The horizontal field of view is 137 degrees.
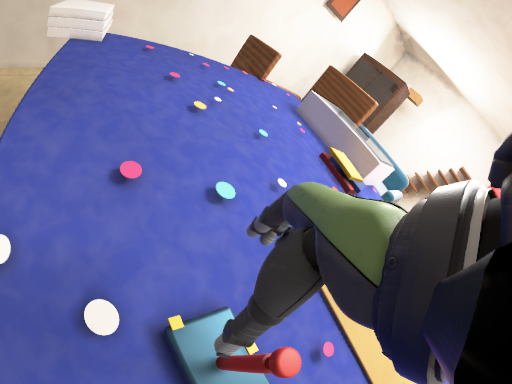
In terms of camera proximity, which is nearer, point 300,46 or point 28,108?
point 28,108

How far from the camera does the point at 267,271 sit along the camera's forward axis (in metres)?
0.093

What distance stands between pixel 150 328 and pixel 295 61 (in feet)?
10.977

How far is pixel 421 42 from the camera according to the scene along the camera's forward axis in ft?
7.676

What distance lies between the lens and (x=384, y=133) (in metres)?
3.928

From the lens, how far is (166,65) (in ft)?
2.368

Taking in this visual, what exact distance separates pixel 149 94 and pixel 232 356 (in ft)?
2.112

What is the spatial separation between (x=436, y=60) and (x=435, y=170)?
84.92 inches

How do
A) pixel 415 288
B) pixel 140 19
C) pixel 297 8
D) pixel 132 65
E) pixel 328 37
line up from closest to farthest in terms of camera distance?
pixel 415 288, pixel 132 65, pixel 140 19, pixel 297 8, pixel 328 37

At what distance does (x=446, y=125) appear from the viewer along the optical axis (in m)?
2.879

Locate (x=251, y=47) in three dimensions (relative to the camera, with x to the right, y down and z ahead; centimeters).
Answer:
(-3.5, -111.0, 138.4)

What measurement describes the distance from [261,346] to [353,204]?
304mm

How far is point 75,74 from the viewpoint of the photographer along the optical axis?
39.3 cm

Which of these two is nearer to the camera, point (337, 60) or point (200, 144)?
point (200, 144)

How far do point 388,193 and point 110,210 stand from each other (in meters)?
2.498

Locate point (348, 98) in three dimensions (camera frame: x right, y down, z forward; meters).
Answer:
(0.777, -0.786, 1.563)

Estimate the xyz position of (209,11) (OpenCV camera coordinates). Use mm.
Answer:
(-495, -1921, 1666)

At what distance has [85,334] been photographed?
15.3cm

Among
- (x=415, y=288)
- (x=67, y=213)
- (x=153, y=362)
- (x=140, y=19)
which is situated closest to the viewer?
(x=415, y=288)

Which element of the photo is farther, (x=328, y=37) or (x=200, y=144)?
(x=328, y=37)

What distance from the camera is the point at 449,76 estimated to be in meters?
2.420

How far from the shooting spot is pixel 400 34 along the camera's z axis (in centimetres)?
275.3

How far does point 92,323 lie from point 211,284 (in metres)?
0.184
